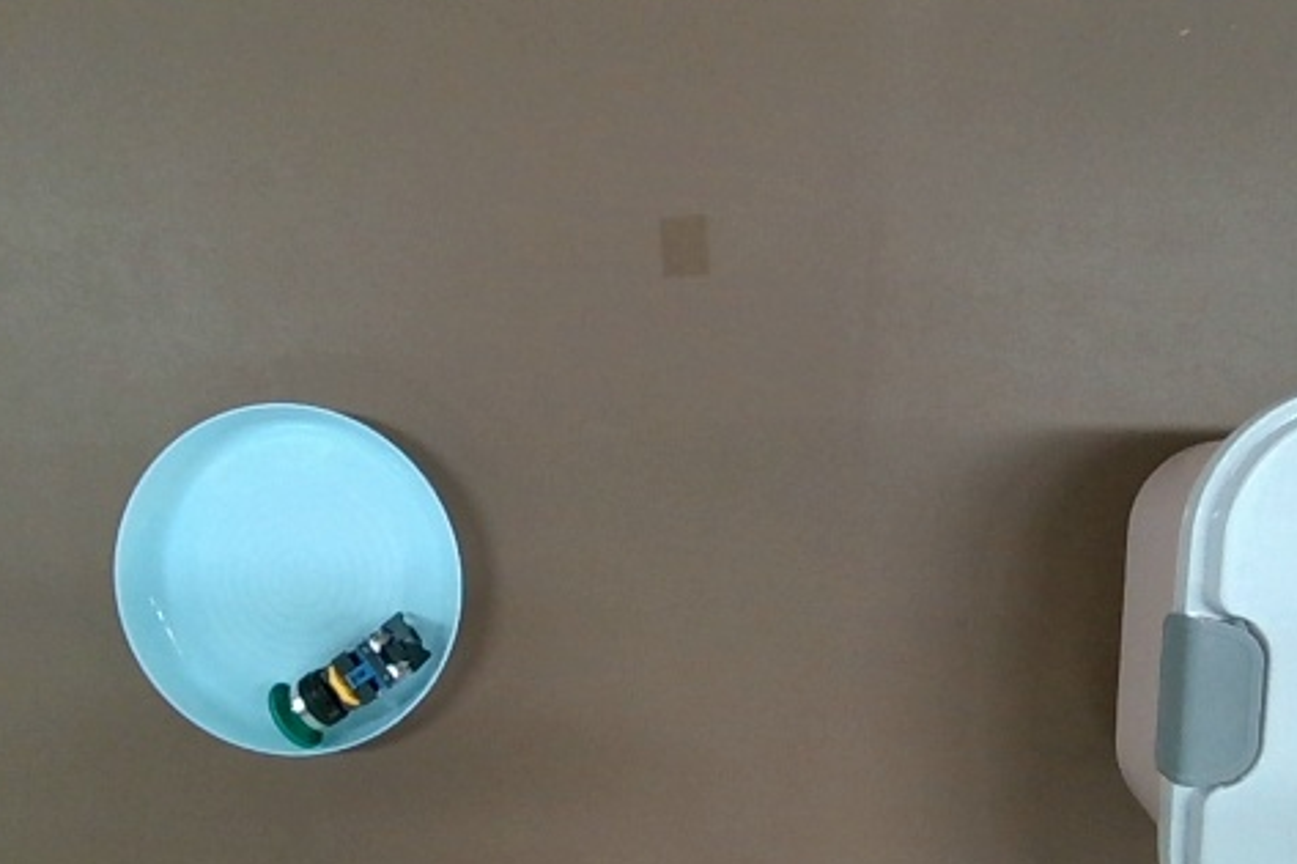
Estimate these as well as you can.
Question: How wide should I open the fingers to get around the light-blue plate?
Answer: 0.185 metres

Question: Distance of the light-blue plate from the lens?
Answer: 0.561 metres

